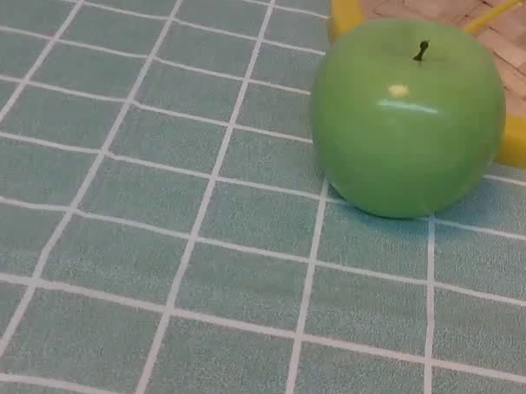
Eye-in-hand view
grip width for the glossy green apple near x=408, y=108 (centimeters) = 7
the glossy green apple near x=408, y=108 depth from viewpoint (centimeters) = 28
